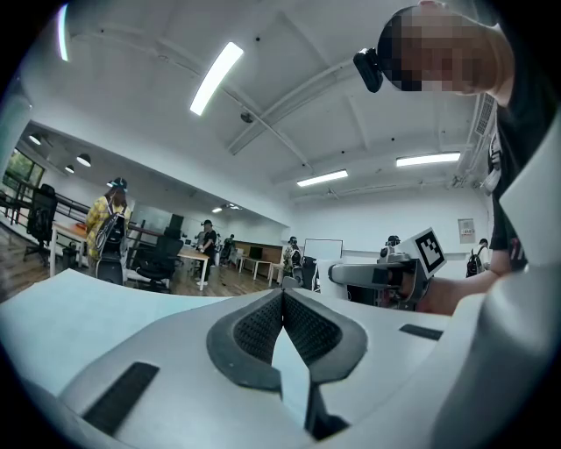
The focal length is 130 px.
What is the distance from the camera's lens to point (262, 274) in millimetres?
5275

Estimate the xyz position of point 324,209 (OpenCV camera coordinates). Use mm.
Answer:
(1434, -475, 4228)

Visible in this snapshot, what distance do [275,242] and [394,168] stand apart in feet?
14.601

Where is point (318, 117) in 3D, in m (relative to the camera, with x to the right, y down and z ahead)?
(0.707, -1.998, 2.067)

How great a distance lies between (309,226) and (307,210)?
604mm

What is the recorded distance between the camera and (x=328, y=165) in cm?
298.2

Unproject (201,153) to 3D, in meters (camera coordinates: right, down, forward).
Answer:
(-1.901, -1.681, 2.659)

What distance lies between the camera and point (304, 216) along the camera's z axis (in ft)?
15.238

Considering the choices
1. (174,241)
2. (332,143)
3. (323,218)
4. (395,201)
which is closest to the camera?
(174,241)

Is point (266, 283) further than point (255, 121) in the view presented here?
Yes

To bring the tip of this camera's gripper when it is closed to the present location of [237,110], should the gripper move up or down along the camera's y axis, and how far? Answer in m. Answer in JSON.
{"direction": "up", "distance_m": 2.353}

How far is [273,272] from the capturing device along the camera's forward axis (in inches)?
190.29

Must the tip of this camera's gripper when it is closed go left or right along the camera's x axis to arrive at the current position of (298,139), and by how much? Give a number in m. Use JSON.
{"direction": "right", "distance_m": 0.376}

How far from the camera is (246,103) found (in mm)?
1968

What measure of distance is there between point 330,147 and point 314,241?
8.856ft

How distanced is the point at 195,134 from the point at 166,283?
10.805 feet

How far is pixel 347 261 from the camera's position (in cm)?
338.2

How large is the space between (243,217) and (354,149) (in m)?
5.259

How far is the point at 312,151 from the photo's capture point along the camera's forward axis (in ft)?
9.490

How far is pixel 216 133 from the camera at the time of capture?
271.7 centimetres

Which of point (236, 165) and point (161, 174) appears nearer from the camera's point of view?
point (161, 174)

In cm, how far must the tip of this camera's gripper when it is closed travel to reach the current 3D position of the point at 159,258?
250.1

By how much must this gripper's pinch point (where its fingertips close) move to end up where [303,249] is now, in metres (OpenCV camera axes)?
(0.739, 0.807, 4.194)

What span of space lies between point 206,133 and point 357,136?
3.473 m

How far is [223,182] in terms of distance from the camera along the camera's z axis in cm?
311.0

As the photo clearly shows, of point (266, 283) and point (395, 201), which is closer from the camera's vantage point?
point (395, 201)

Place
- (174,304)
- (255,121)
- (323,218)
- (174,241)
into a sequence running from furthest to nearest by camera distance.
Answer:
(323,218), (255,121), (174,241), (174,304)
